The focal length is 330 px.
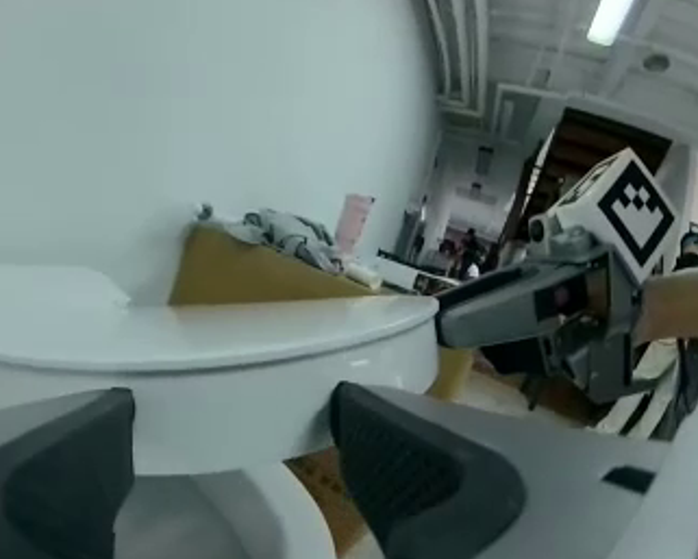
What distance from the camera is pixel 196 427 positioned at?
8.7 cm

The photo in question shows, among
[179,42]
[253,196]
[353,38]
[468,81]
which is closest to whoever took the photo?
[179,42]

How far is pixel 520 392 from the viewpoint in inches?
115.86

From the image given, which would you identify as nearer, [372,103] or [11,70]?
[11,70]

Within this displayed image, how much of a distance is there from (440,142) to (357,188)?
303.1 centimetres

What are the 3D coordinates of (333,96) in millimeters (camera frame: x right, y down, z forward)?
(-32, -869, 1452)

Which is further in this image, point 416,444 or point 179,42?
point 179,42

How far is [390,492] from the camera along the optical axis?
0.08 m

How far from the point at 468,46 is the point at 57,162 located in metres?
3.14

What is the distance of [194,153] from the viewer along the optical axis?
826mm

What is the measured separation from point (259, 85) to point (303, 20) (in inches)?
14.58

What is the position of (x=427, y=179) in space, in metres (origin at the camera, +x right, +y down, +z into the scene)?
(1.077, -1.291, 4.385)

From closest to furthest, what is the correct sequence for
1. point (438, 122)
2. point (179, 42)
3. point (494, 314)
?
point (494, 314), point (179, 42), point (438, 122)

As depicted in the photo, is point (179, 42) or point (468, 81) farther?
point (468, 81)

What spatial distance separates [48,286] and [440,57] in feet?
11.43

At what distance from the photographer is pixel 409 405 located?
0.268 feet

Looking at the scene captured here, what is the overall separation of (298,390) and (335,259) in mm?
782

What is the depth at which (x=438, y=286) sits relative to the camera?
1.03 metres

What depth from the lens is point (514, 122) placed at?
3796 millimetres

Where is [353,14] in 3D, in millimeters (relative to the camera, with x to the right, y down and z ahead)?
(108, -1274, 1342)

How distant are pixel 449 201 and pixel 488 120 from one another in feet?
4.15

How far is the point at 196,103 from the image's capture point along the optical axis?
0.76 m

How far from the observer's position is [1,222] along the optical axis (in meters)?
0.40
